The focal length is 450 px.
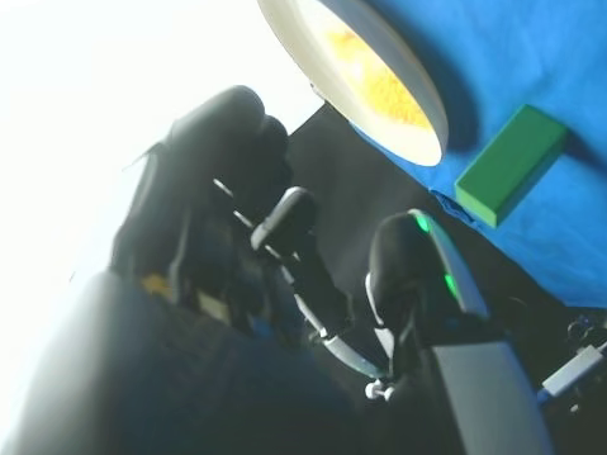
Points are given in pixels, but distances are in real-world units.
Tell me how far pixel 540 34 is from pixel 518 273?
42.7cm

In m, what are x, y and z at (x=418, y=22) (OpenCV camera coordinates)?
(0.065, -0.117, 0.247)

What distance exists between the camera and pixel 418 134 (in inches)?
15.32

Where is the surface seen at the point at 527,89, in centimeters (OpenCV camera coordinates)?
(11.2, -6.9, 21.1)

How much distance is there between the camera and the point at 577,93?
180 millimetres

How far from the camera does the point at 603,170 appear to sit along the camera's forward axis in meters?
0.210

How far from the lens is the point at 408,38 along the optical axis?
0.274 meters

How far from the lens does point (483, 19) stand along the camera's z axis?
19.5 cm

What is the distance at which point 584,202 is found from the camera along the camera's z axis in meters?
0.255

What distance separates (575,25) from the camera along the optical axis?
0.498 ft

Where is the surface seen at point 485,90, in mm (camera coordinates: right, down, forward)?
(106, -80, 248)

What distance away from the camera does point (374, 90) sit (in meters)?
0.430

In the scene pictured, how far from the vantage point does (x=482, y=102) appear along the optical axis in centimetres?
26.3
